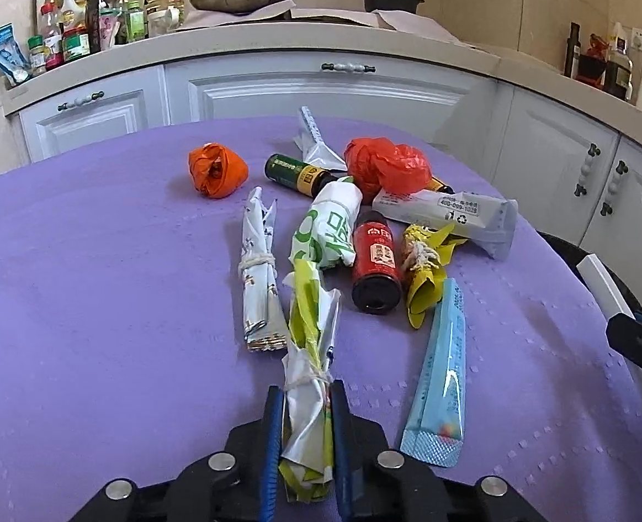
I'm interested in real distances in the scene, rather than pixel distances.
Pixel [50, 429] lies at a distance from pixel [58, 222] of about 20.6 cm.
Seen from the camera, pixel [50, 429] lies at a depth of 9.3 cm.
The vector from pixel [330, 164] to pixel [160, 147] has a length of 21.6 cm.
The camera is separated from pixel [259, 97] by 66.8 cm.
